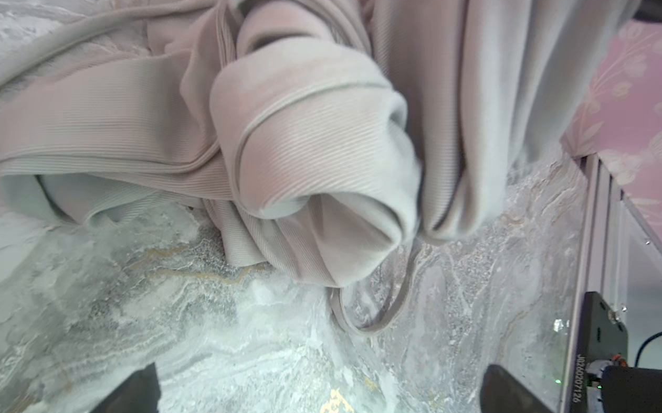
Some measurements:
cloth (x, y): column 311, row 136
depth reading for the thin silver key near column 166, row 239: Not in this picture.
